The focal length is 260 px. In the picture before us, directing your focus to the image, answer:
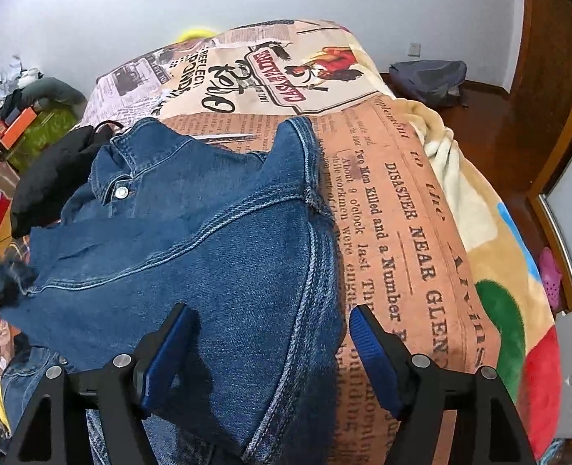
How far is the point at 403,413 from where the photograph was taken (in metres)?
0.057

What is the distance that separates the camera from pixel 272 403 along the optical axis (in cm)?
8.9

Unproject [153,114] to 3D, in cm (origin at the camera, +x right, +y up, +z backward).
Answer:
(-23.1, 21.4, -37.9)

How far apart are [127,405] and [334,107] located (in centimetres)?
41.0

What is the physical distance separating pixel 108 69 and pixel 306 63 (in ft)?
4.632

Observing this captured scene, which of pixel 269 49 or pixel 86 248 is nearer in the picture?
pixel 86 248

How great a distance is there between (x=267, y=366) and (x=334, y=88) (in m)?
0.447

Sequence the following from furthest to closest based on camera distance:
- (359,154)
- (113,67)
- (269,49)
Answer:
1. (113,67)
2. (269,49)
3. (359,154)

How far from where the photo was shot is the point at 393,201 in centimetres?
17.2

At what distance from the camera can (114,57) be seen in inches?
39.23

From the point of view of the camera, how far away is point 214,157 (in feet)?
0.854

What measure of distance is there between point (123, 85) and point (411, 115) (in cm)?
66.8

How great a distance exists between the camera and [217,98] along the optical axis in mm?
362

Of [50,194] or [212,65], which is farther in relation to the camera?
[212,65]

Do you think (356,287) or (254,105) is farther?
(254,105)

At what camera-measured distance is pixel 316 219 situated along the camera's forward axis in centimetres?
15.3

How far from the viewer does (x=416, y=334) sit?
0.359 feet

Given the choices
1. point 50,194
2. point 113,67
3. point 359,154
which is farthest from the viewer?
point 113,67

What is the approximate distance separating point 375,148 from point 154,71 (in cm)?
64.7

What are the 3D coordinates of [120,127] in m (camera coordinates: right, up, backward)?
(-0.361, 0.240, -0.451)

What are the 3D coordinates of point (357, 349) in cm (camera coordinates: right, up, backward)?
(3.1, -4.9, -9.9)

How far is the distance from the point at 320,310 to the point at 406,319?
0.046 m

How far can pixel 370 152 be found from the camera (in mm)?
214
